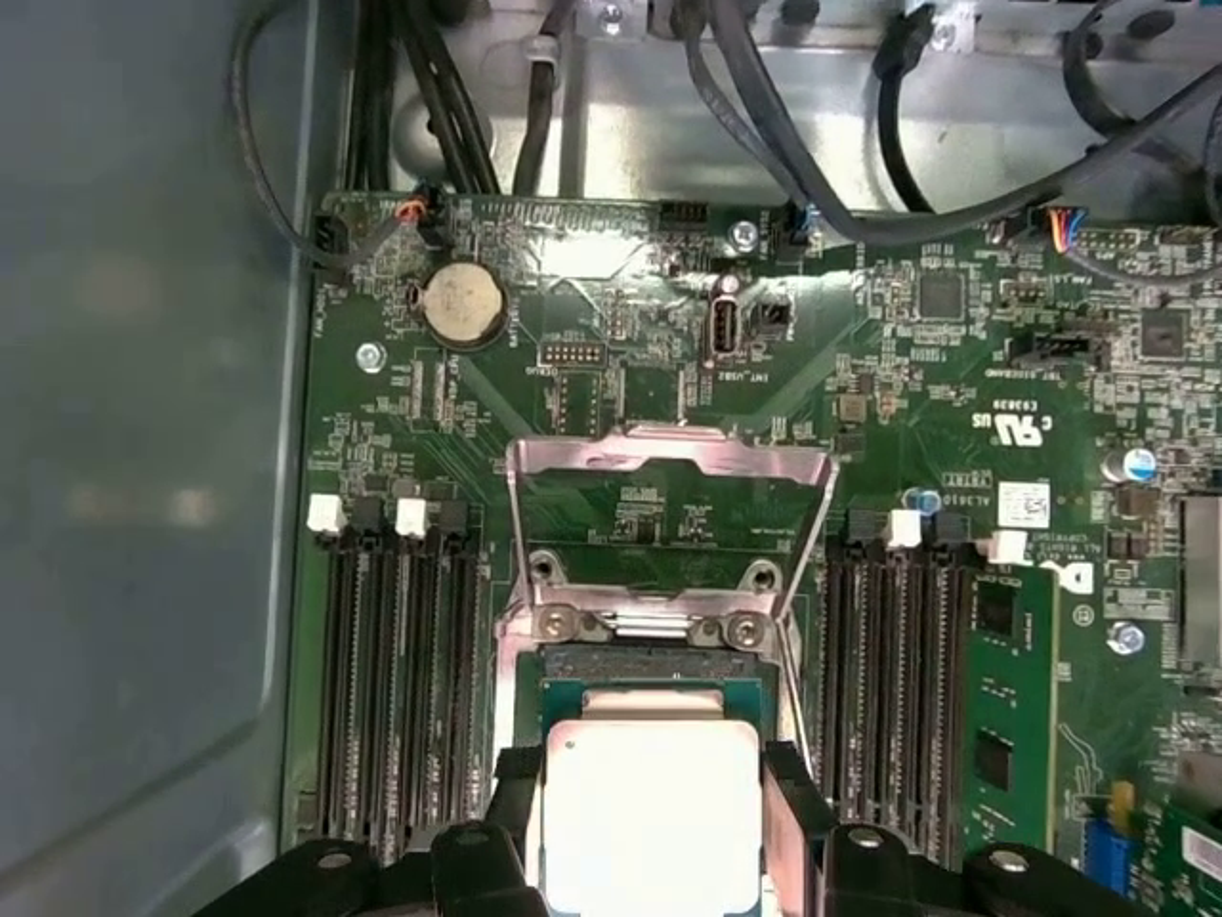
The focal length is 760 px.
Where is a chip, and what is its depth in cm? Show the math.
Pixel: (940, 291)
Edges: (941, 272), (941, 319)
Apparent size = 319 - 272 = 47 px
Physical size ≈ 1.2 cm
Depth = focal length × physical size / apparent size = 760 × 1.2 / 47 = 19.4 cm
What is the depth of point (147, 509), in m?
0.134
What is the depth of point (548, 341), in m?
0.195
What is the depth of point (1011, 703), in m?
0.168
